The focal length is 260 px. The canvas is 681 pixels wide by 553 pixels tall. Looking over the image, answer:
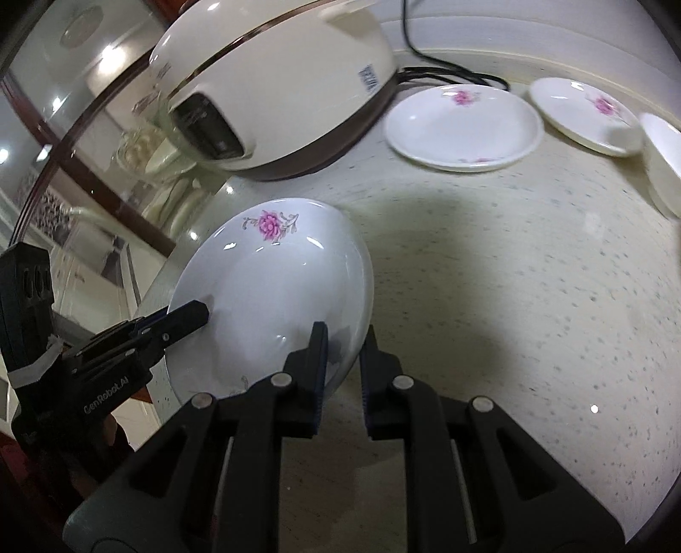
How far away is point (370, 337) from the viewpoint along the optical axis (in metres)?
0.110

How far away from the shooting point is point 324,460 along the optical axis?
13.6cm

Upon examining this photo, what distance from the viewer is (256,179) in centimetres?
28.3

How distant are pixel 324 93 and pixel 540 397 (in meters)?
0.279

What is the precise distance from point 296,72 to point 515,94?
27.9 cm

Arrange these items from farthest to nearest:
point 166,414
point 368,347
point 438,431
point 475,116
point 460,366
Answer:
1. point 475,116
2. point 166,414
3. point 460,366
4. point 368,347
5. point 438,431

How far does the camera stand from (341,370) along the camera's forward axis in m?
0.103

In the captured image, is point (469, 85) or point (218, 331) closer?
point (218, 331)

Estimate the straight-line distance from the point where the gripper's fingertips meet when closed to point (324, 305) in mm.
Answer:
29

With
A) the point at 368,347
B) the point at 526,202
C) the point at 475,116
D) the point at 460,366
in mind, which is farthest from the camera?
the point at 475,116

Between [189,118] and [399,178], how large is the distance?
0.712 feet

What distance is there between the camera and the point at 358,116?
0.741ft

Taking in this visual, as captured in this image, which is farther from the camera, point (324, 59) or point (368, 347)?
point (324, 59)

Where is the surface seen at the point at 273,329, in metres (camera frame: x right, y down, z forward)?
(-0.043, 0.038, 0.159)

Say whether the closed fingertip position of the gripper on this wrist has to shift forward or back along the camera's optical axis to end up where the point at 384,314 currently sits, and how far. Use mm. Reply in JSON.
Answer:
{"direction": "forward", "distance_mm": 42}

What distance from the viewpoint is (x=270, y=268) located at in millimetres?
180

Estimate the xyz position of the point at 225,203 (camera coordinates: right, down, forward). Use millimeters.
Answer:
(-158, -90, 321)

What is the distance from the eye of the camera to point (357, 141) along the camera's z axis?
0.895 ft

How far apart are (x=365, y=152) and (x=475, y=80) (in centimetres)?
20.4

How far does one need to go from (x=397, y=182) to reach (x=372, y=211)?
0.039m

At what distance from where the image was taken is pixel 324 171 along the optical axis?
10.58 inches

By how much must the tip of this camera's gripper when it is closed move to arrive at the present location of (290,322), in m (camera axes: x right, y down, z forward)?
(-0.033, -0.004, 0.027)

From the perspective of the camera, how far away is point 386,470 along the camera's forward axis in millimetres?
121

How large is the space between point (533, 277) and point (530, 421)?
3.63 inches

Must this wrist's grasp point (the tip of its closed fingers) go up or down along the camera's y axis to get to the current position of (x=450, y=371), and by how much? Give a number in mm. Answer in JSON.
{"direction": "down", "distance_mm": 23}

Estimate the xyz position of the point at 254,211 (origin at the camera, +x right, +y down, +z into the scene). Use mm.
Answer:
(-63, -42, 177)
